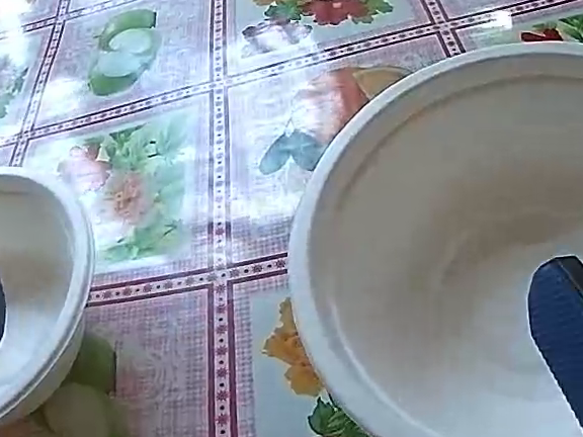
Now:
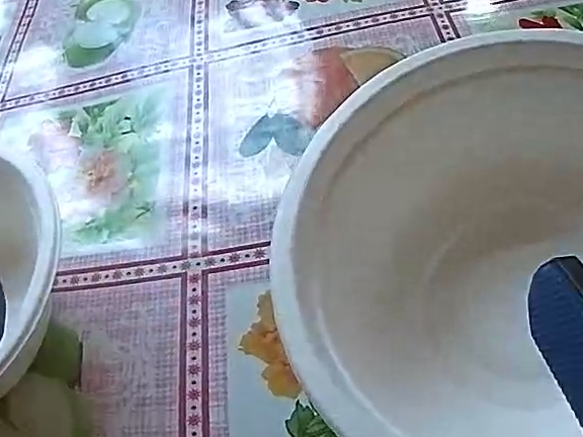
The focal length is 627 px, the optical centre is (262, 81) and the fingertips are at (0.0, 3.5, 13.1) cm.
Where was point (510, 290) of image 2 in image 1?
[513, 290]
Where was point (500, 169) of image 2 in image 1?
[504, 179]
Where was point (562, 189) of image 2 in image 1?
[563, 197]
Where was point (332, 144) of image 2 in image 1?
[342, 157]
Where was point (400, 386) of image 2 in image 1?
[415, 381]
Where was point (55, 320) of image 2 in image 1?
[89, 332]
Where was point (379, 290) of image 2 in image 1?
[391, 294]
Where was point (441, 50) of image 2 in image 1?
[446, 65]
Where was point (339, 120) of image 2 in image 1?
[348, 135]
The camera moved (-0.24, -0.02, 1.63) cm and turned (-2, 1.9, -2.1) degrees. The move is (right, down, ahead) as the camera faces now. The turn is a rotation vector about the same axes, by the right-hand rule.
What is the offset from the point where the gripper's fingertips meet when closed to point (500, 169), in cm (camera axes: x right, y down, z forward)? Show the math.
Match in image 1: (504, 179)
Lens distortion: large, but it has little effect on this depth
With the camera's turn undone = (504, 179) rotated by (2, -1.9, 2.1) degrees = (476, 164)
Parallax in x = 476 - 500 = -24 px
Pixels from centre = 476 - 262 = 214 px
Depth = (focal length * move right - pixels from centre * move ahead) / parallax = (627 * (-0.24) - 214 * 1.63) / (-24) = (-150.48 - 348.82) / (-24) = -499.3 / (-24) = 20.8 cm
Right of the camera ~ 8.4 cm
Down from the camera ~ 3.1 cm
Offset = (right, down, depth) - fingertips = (8.4, 3.1, 20.8) - (0.0, 3.5, 13.1) = (8.4, -0.4, 7.7) cm
Is that point where the fingertips would close? no
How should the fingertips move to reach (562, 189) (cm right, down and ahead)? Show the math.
Match in image 1: (563, 197)
Lens distortion: large, but it has little effect on this depth
With the camera's turn undone = (563, 197) rotated by (2, -1.9, 2.1) degrees = (532, 183)
Parallax in x = 532 - 562 = -30 px
Pixels from centre = 532 - 262 = 270 px
Depth = (focal length * move right - pixels from centre * move ahead) / parallax = (627 * (-0.24) - 270 * 1.63) / (-30) = (-150.48 - 440.1) / (-30) = -590.58 / (-30) = 19.7 cm
Right of the camera ~ 10.4 cm
Down from the camera ~ 3.7 cm
Offset = (right, down, depth) - fingertips = (10.4, 3.7, 19.7) - (0.0, 3.5, 13.1) = (10.4, 0.2, 6.6) cm
Is that point where the fingertips would close? no
